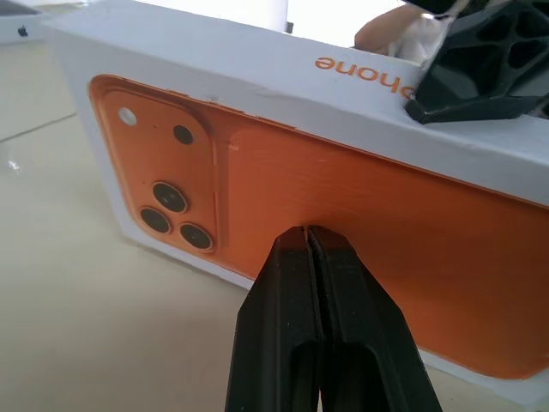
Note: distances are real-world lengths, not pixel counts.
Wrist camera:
As the crow flies, the spot at pixel [249, 57] to the spot at pixel [328, 275] is 60mm.
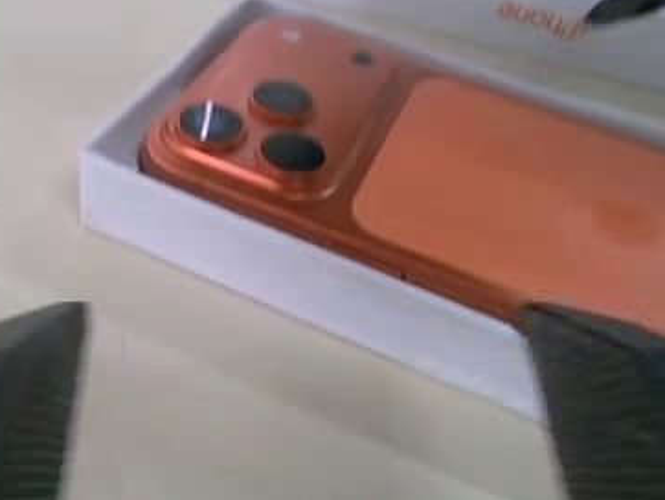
As the crow flies, the spot at pixel [304, 344] to the spot at pixel [8, 333] is 72mm.
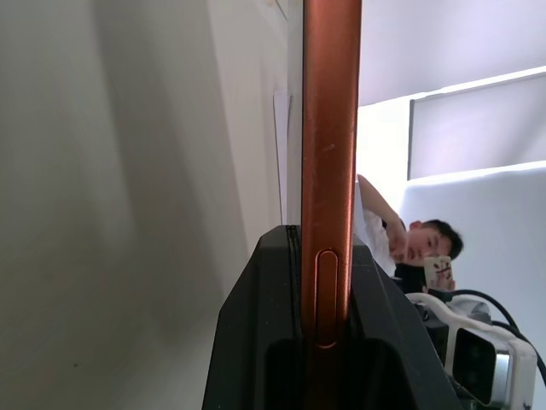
As the crow flies, the spot at pixel [290, 244] to the spot at pixel [258, 255] is 8mm.
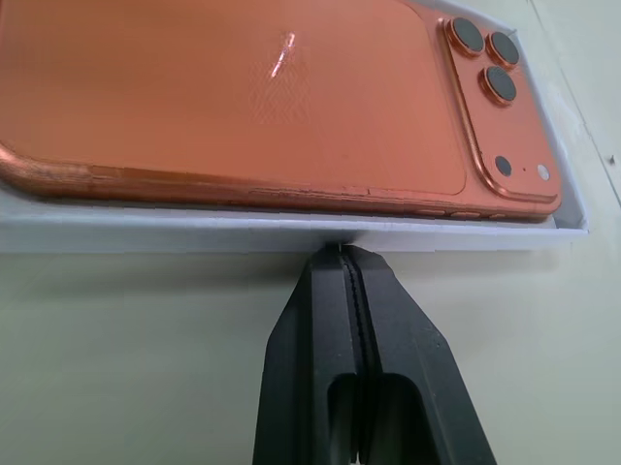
As the crow flies, the spot at pixel [362, 36] to the spot at pixel [212, 200] is 74mm.
